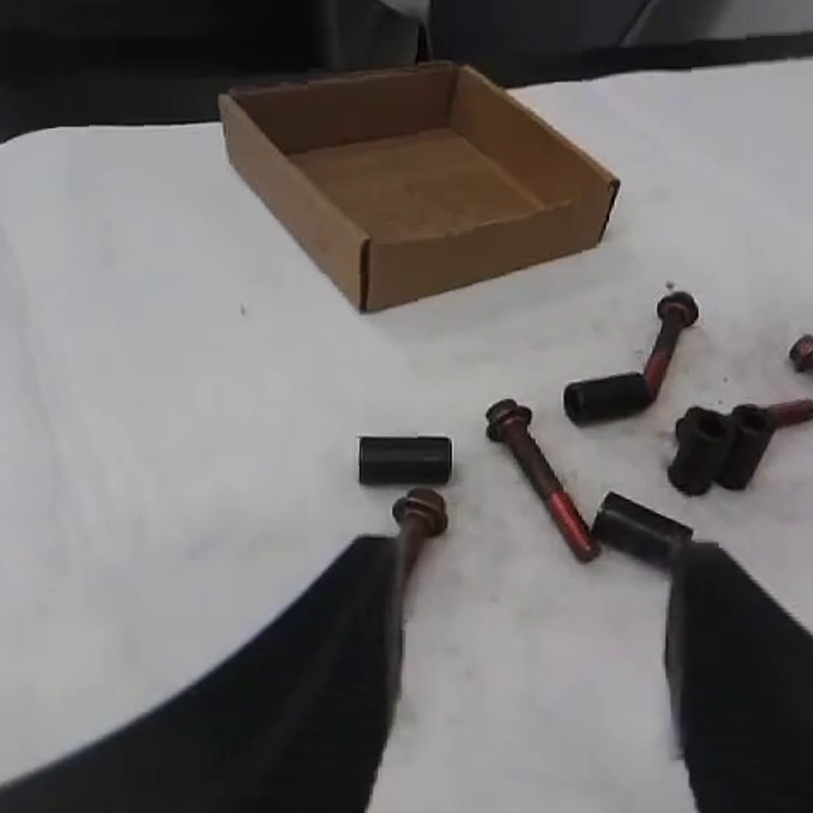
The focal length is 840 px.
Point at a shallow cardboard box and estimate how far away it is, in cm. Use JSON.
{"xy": [478, 249], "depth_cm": 40.7}
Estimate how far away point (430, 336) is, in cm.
38.3
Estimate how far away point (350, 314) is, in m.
0.39
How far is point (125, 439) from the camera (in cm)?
30.9
